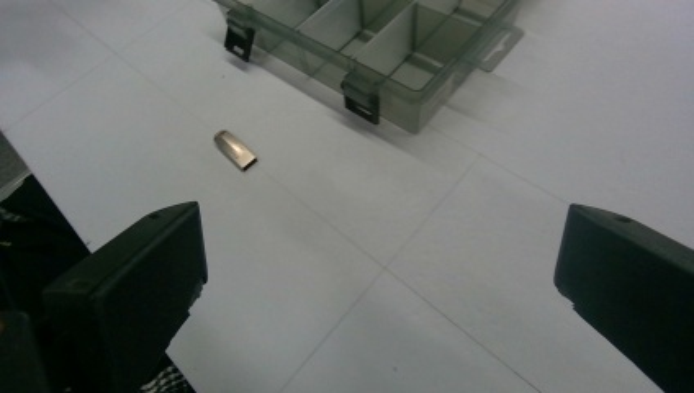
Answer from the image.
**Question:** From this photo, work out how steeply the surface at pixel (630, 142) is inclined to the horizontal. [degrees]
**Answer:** 0 deg

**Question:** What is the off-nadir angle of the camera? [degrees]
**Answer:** 28 deg

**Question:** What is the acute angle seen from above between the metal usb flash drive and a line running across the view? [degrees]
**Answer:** 46 deg

